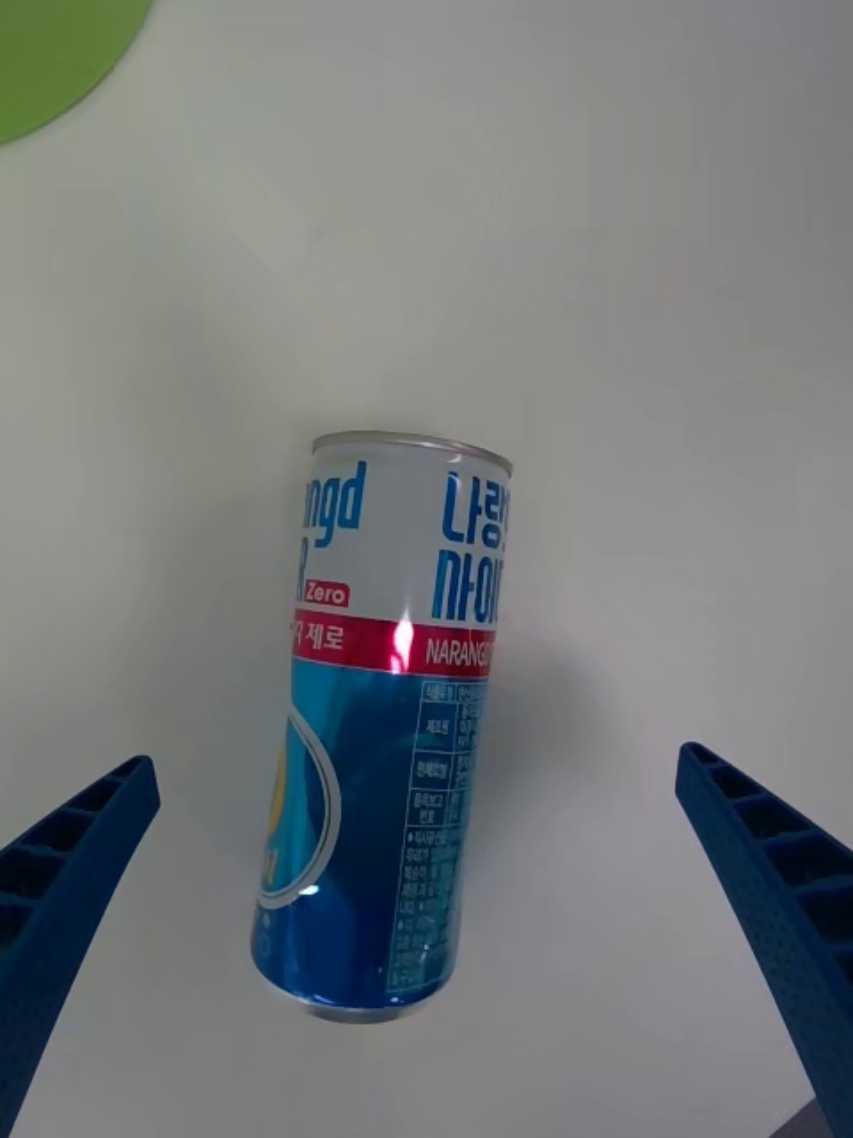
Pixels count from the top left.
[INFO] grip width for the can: 4.4 centimetres
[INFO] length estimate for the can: 13.2 centimetres
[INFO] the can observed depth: 15.6 centimetres
